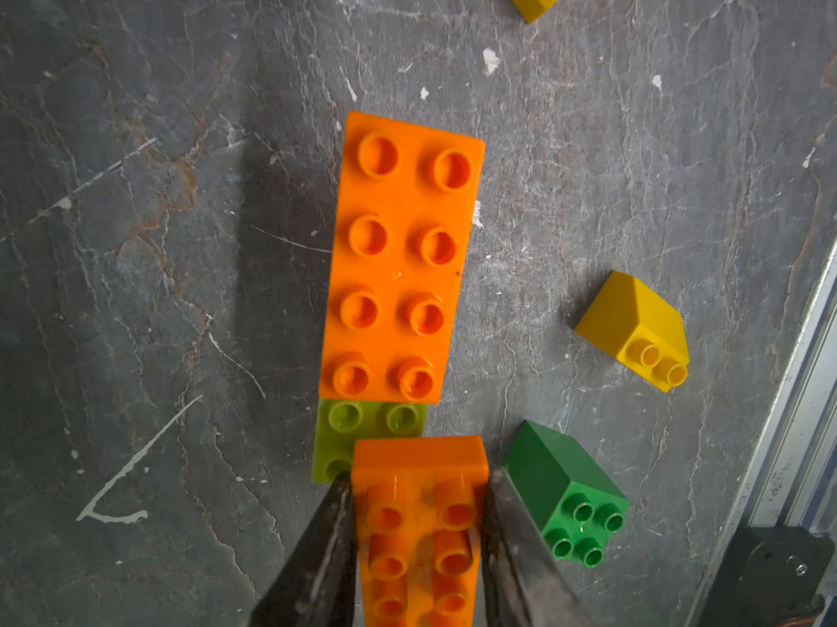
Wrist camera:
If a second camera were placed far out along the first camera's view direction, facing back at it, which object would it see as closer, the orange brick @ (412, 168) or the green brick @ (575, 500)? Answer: the green brick
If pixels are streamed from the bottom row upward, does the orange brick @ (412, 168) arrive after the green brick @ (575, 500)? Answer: yes
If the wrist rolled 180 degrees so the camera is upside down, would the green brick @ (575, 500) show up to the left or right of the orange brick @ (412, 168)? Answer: left
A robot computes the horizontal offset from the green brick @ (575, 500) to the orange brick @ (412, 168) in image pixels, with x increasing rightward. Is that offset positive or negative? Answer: negative
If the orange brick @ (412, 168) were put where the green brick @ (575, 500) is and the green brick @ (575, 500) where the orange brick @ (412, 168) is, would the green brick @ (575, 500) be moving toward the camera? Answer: yes
